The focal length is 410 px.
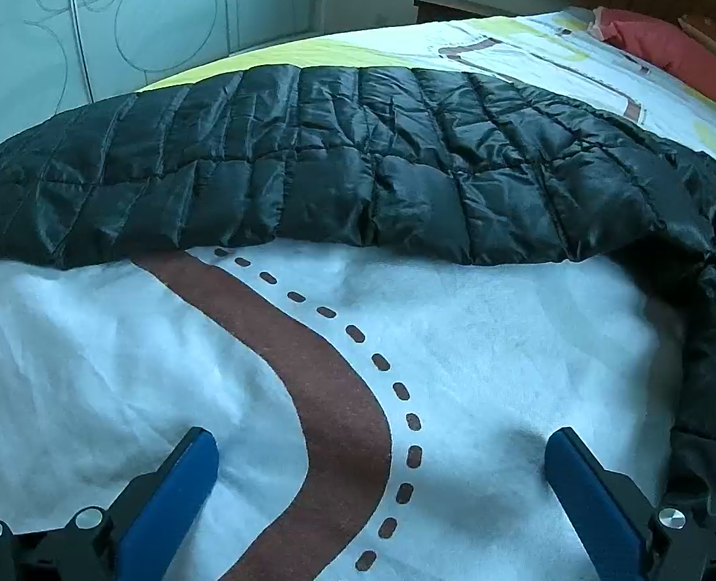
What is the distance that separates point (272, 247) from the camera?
165 mm

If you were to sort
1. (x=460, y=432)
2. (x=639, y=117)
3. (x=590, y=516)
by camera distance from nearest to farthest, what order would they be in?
1. (x=590, y=516)
2. (x=460, y=432)
3. (x=639, y=117)

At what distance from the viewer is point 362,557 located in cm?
9.2

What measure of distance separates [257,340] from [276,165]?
0.080 m

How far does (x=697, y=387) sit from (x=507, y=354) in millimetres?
79

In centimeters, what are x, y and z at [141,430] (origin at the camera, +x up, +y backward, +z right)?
(-4.3, -11.1, -7.0)

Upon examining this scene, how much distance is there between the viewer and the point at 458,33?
0.523 metres

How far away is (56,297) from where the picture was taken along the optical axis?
14.4 cm

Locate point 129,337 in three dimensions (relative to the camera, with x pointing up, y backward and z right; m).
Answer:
(-0.016, -0.135, -0.086)

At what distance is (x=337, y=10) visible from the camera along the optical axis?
6.449ft

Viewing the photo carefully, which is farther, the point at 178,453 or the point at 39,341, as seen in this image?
the point at 39,341

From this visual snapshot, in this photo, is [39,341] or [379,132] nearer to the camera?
[39,341]

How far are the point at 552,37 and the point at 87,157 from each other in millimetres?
892

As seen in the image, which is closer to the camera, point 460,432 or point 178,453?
point 178,453

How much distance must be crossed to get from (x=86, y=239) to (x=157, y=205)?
38 mm

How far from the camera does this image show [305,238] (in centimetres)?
16.4

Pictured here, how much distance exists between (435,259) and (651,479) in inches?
4.72

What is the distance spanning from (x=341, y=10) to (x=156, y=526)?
8.276 ft

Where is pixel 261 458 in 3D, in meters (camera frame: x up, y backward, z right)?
(-0.048, -0.109, -0.029)

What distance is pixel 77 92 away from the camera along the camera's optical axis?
128.4 centimetres

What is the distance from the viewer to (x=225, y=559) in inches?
3.49

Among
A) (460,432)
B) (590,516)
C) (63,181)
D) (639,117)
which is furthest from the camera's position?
(639,117)

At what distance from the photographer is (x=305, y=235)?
163mm
